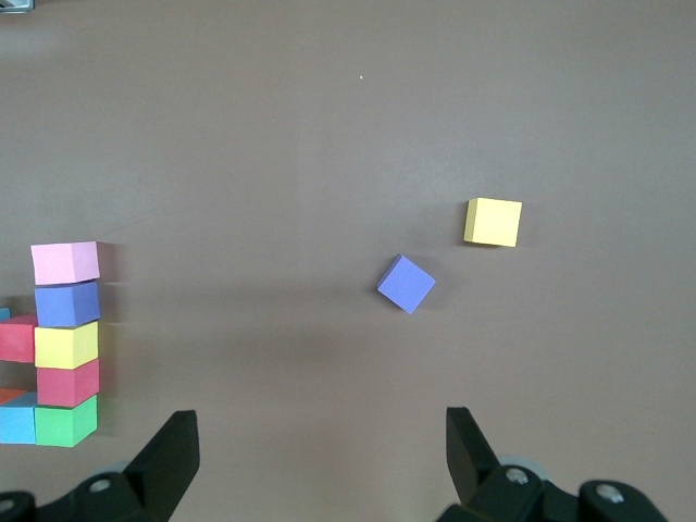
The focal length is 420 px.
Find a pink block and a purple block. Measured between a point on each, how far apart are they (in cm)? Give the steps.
Pink block: pixel (66, 388), depth ≈ 63.9 cm
Purple block: pixel (407, 283), depth ≈ 59.5 cm
Offset in the image plane ≈ 54.1 cm
Depth offset = 63.9 - 59.5 = 4.4 cm
Total distance = sqrt(offset in the image plane^2 + depth offset^2) = sqrt(54.1^2 + 4.4^2) = 54.3 cm
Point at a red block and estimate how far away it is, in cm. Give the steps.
Pixel: (17, 328)
Edge pixels: (19, 315), (19, 361)
Size in pixels = 361 - 315 = 46 px
Actual size ≈ 7.1 cm
Depth = focal length * actual size / size in pixels = 420 * 7.1 / 46 = 64.8 cm
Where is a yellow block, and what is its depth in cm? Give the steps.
Pixel: (492, 218)
Edge pixels: (489, 244), (495, 199)
Size in pixels = sqrt((495 - 489)^2 + (244 - 199)^2) = 45 px
Actual size ≈ 6.3 cm
Depth = focal length * actual size / size in pixels = 420 * 6.3 / 45 = 58.8 cm
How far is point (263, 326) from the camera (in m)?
0.677
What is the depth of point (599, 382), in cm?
65.2
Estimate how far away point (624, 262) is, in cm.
63.1
